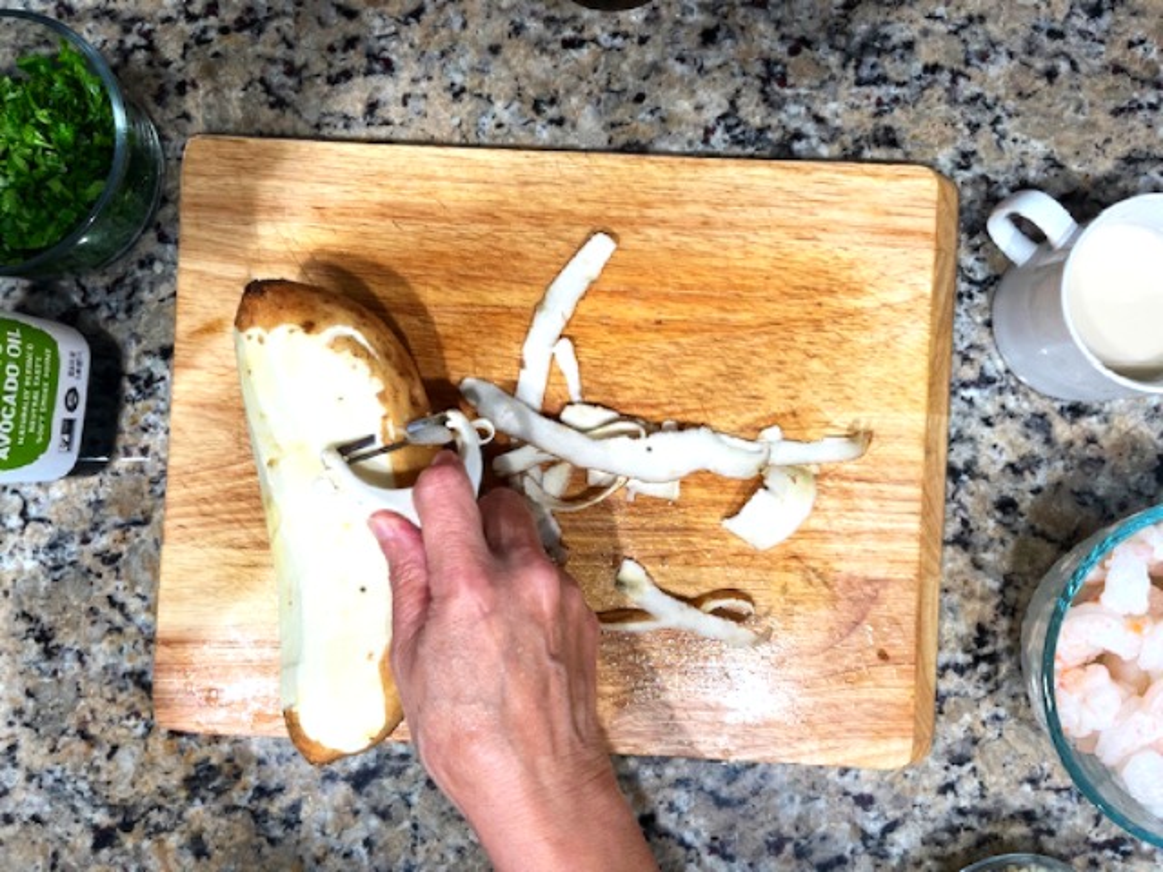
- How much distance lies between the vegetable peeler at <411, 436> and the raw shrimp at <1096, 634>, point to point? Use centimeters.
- 33.2 cm.
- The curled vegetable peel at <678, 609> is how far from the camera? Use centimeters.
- 81.2 cm.
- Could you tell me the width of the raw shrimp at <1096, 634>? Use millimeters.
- 24 mm.
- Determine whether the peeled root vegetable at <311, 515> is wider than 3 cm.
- Yes.
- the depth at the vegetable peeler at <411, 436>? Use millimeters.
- 775 mm.
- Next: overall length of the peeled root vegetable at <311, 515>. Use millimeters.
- 217 mm.
